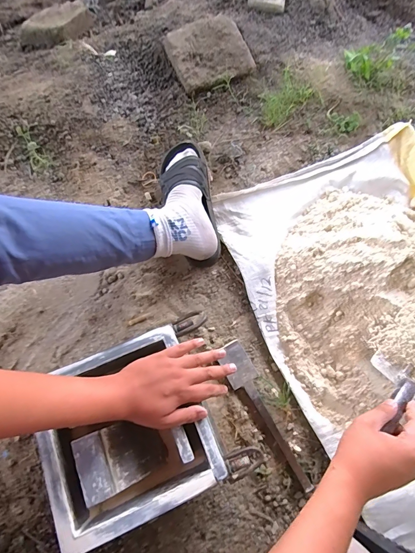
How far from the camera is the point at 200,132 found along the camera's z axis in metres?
0.816

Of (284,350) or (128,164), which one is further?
(128,164)

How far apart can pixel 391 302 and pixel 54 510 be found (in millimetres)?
632

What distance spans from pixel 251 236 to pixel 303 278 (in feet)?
0.481

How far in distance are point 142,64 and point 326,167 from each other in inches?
23.80

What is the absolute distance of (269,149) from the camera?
809 mm

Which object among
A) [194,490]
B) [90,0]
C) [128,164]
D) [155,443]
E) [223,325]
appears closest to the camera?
[194,490]

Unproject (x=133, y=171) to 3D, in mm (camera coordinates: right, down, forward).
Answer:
(-183, -258, 780)

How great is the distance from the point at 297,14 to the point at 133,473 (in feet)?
4.029

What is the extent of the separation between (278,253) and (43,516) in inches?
25.20

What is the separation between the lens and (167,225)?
0.587 metres

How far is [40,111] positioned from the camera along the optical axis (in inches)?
31.70

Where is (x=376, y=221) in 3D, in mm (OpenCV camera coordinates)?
(354, -115, 666)

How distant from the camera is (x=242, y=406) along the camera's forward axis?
1.974 ft

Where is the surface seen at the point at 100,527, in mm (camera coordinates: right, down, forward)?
(-147, 344, 432)

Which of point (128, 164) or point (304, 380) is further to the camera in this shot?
point (128, 164)

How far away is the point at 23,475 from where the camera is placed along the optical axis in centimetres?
55.5

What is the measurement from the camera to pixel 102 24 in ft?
3.934

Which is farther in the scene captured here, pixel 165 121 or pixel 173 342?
pixel 165 121

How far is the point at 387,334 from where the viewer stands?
0.554 meters

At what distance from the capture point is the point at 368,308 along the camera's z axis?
60.7 cm

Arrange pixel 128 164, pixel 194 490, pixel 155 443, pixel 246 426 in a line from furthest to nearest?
pixel 128 164, pixel 246 426, pixel 155 443, pixel 194 490

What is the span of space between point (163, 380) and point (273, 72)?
0.839 m
